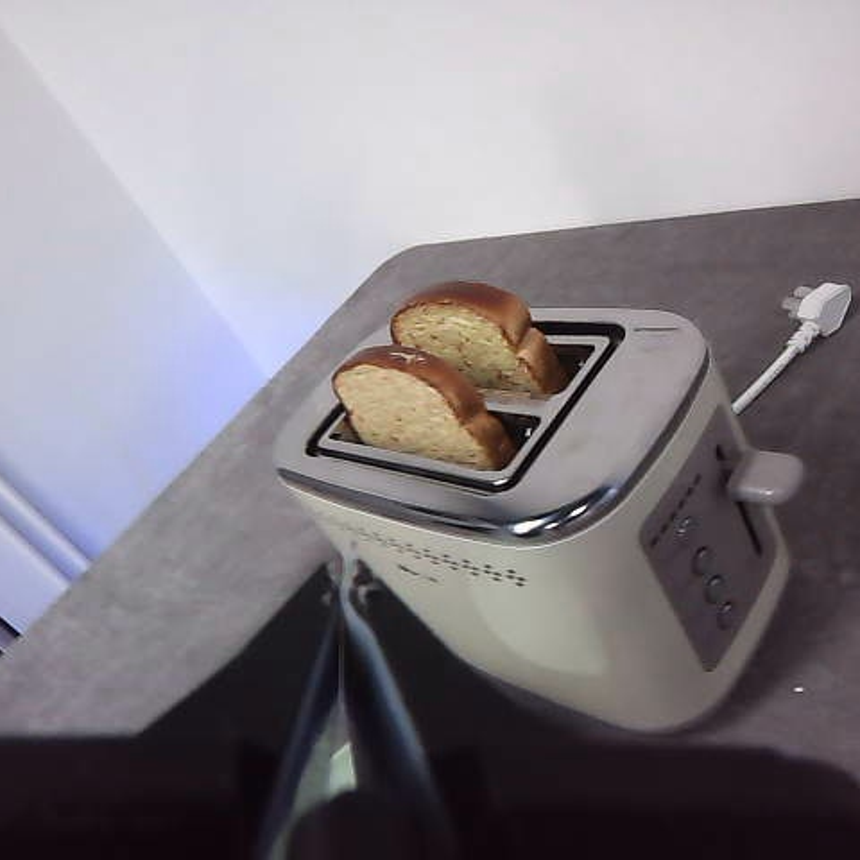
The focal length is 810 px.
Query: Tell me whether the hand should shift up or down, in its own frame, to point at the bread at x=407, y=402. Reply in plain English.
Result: In gripper coordinates, pointing straight at the bread at x=407, y=402 requires the gripper to move down.
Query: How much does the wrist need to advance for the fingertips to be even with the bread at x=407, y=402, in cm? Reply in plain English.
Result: To be level with the bread at x=407, y=402, the gripper must still advance 30.7 centimeters.
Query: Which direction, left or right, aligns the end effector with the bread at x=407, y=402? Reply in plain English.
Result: The side of the gripper that the bread at x=407, y=402 is on is the right.
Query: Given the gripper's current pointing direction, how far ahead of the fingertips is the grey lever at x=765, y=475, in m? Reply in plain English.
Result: Along the tool axis, the grey lever at x=765, y=475 sits beyond the tool tip by 0.237 meters.
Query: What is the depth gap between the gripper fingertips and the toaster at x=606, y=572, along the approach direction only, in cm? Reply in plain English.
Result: In the gripper's forward direction, the gap from the tips to the toaster at x=606, y=572 measures 20.5 centimeters.
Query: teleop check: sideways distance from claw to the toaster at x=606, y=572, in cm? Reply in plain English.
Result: The TCP must translate sideways to align with the toaster at x=606, y=572, by 11.5 centimeters right.
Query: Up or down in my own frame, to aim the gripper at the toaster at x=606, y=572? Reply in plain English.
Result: To aim directly at the toaster at x=606, y=572, the end effector must shift, in its own frame, down.
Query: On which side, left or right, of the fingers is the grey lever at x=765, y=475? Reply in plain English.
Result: To line up with the grey lever at x=765, y=475, the gripper must shift right.
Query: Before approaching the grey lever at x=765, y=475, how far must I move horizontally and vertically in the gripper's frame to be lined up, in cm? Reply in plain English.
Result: The in-plane displacement from the gripper axis to the grey lever at x=765, y=475 amounts to 19.5 centimeters right and 8.5 centimeters down.
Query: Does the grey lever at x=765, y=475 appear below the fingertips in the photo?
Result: No.
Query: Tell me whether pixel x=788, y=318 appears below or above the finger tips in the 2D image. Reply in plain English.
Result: In the 2D image, pixel x=788, y=318 is above the finger tips.
